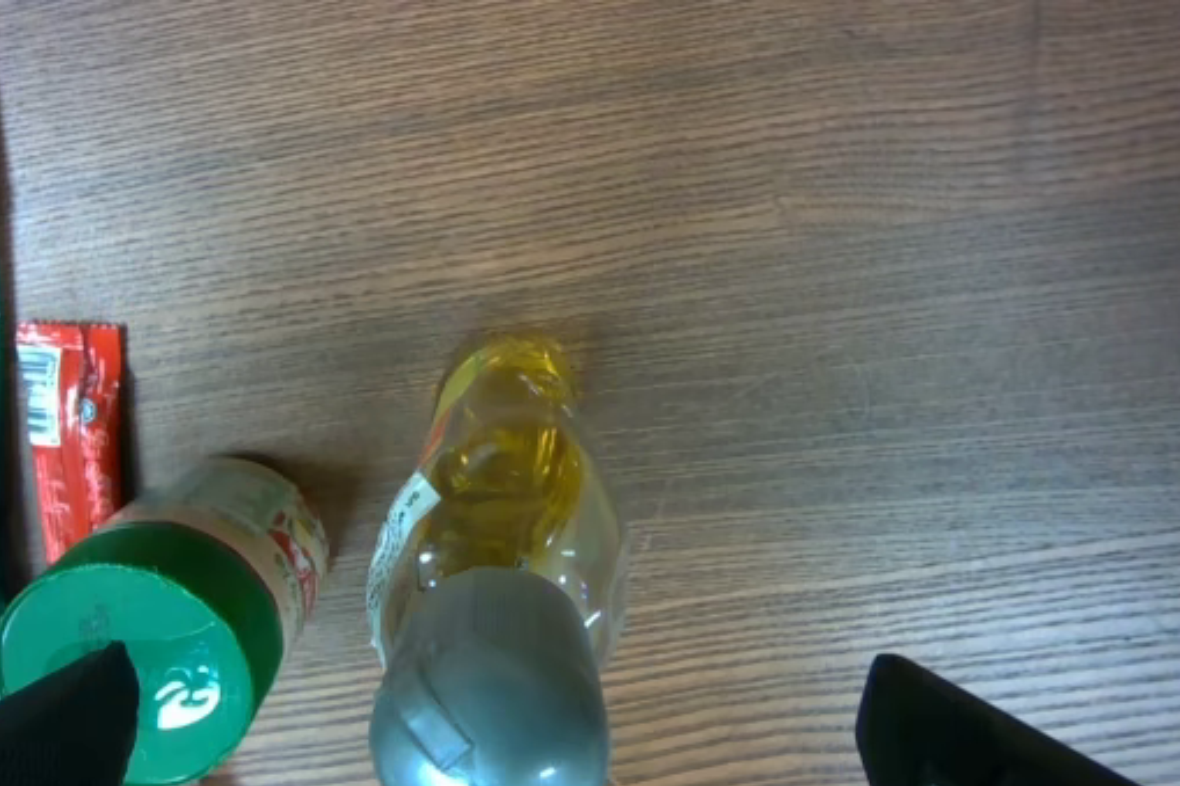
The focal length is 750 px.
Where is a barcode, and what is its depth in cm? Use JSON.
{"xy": [38, 358], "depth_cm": 24.1}
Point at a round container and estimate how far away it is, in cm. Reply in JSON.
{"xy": [188, 580], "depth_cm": 17.9}
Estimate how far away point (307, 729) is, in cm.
28.5
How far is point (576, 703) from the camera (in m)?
0.092
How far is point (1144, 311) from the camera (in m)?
0.238
